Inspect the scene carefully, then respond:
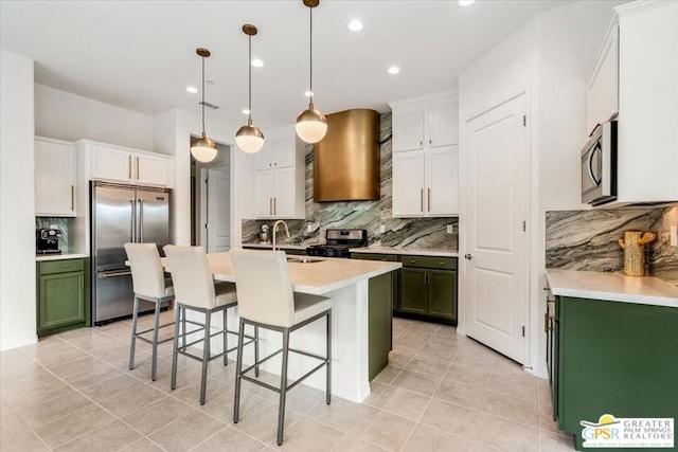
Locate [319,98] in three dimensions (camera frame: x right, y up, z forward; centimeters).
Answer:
(-25, 165, 418)

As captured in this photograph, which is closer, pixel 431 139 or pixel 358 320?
pixel 358 320

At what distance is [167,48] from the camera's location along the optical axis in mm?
2955

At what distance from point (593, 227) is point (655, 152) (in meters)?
0.92

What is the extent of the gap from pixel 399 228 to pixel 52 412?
3869 mm

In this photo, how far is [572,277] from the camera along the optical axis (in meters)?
2.04

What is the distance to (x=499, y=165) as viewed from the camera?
290 centimetres

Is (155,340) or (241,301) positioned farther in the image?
(155,340)

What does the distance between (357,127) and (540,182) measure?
260cm

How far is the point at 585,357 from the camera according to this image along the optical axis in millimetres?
1642

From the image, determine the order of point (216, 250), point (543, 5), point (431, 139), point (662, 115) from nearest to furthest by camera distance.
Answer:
1. point (662, 115)
2. point (543, 5)
3. point (431, 139)
4. point (216, 250)

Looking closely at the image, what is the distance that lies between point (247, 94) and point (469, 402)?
13.1ft

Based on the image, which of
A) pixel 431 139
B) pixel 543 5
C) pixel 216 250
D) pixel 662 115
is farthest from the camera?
pixel 216 250

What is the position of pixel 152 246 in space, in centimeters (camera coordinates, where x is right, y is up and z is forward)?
(-145, -16, 249)

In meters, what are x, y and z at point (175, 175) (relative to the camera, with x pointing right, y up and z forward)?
(-2.31, 0.72, 4.54)

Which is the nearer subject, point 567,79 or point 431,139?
point 567,79

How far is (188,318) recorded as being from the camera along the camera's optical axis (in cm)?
313

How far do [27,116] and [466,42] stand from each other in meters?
4.28

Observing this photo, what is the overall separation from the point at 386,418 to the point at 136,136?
16.1ft

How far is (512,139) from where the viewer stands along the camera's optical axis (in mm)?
2760

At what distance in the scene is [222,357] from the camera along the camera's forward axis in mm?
2854

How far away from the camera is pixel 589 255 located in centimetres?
238

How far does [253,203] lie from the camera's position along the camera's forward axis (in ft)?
18.8
